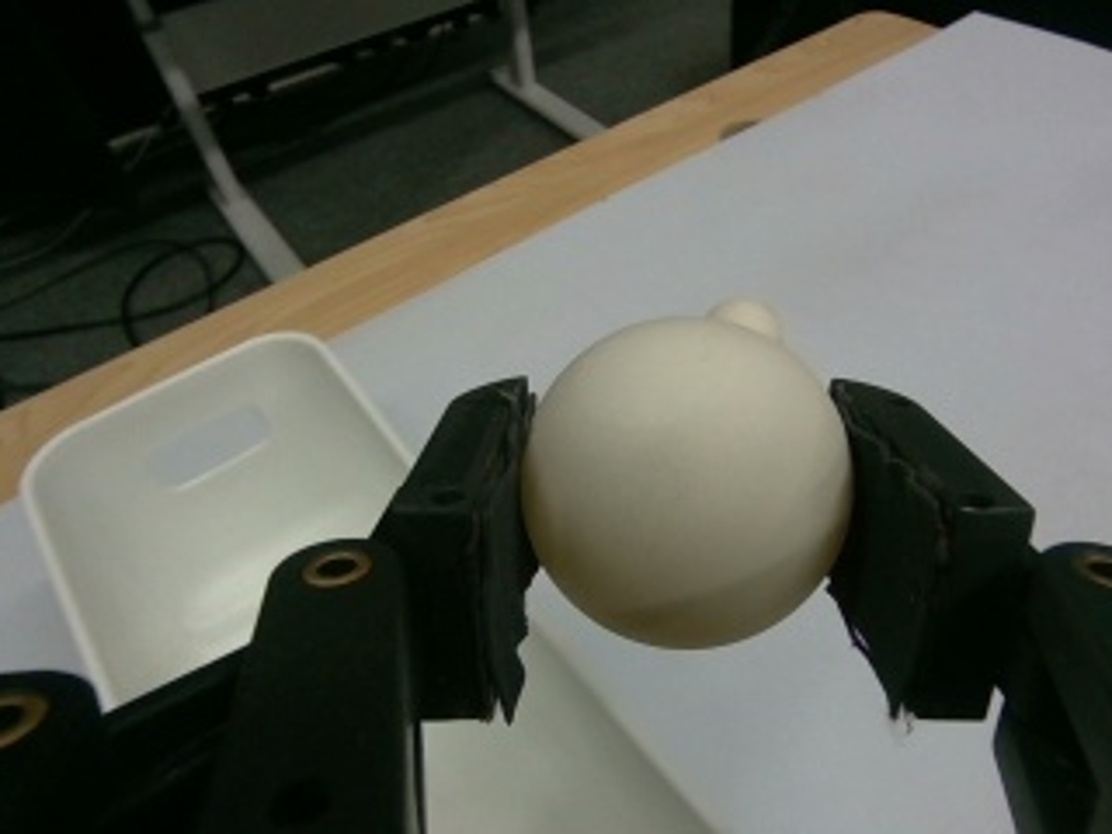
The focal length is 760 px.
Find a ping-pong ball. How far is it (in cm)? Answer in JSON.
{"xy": [686, 474], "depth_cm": 8.1}
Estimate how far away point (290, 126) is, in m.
1.85
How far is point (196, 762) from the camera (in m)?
0.06
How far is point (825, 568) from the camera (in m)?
0.09
